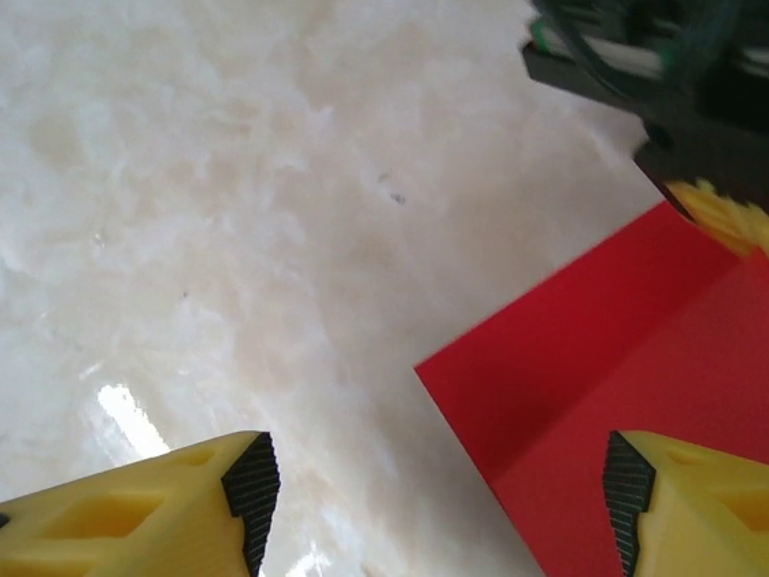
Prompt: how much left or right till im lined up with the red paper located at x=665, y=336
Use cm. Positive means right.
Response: 7.7

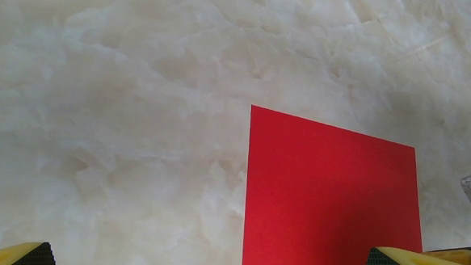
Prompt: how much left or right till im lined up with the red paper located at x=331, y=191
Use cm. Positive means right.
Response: 9.9

